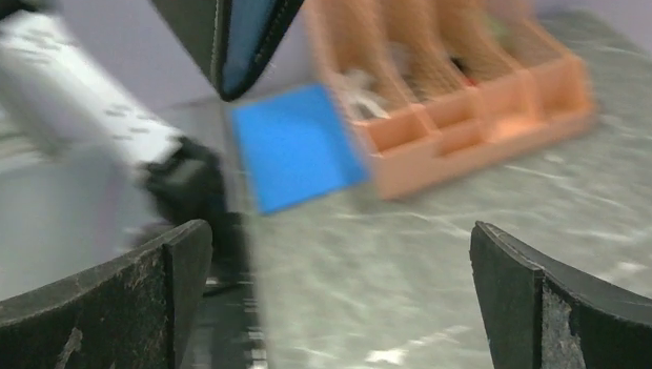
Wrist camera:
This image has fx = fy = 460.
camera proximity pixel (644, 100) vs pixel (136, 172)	pixel (136, 172)
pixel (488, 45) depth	26.4 in
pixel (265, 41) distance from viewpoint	6.1 in
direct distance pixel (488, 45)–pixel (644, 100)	10.0 in
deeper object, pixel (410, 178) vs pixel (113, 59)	pixel (113, 59)
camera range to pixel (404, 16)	28.7 in
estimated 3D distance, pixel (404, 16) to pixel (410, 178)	11.6 in
